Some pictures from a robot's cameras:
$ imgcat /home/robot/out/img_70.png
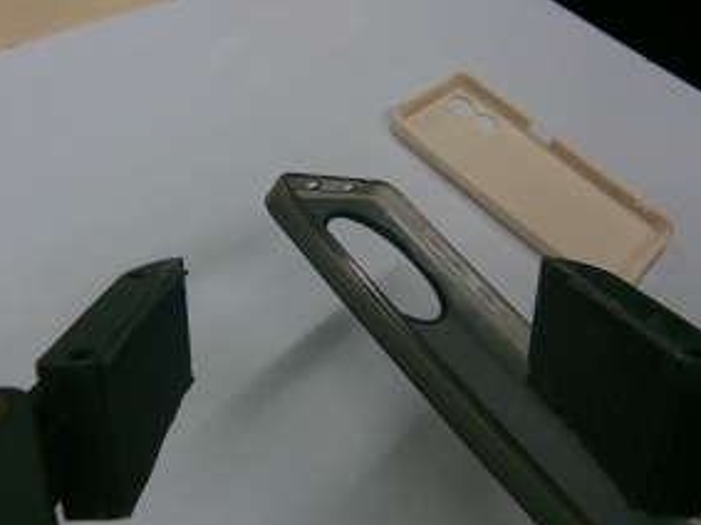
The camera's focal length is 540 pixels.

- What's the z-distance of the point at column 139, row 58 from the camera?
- 32.6 cm
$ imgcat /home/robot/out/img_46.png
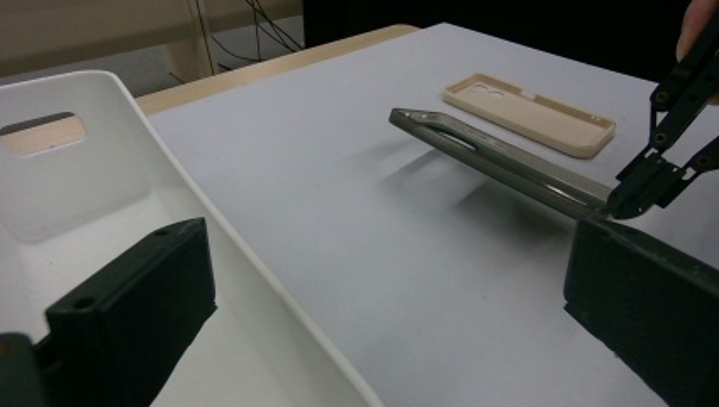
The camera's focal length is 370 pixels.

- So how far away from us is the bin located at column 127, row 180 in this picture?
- 27.0 cm
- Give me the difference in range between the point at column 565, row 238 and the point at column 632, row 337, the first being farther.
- 19.9 cm
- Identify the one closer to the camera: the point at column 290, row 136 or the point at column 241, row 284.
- The point at column 241, row 284
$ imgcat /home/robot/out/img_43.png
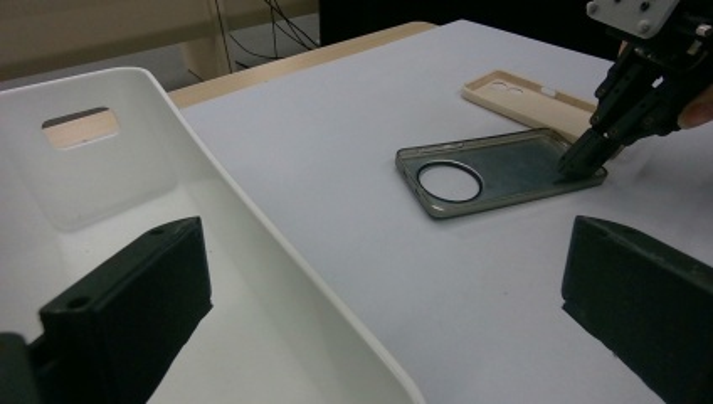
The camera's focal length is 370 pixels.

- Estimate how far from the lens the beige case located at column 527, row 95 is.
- 41.7 cm
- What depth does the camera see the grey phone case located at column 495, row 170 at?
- 31.7 cm
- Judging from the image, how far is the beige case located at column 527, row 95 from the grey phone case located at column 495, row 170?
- 15.7 cm
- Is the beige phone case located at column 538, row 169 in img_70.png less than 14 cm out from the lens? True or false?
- False
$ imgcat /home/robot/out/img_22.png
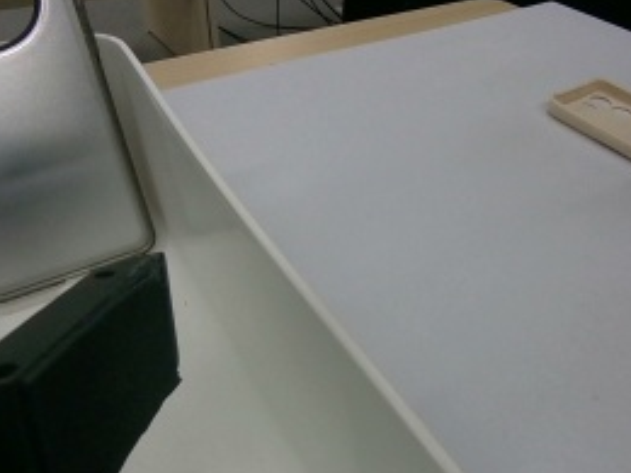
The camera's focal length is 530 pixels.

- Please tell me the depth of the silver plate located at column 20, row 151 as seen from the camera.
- 24.0 cm
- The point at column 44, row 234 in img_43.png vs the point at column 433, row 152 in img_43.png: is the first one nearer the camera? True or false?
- True
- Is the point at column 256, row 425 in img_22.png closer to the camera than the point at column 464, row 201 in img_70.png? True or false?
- True
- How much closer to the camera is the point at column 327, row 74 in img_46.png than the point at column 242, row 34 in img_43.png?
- 167.6 cm
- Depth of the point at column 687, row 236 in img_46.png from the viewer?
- 27.5 cm
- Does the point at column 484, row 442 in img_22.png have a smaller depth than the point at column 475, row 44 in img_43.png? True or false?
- True
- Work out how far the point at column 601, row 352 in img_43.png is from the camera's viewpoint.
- 20.0 cm
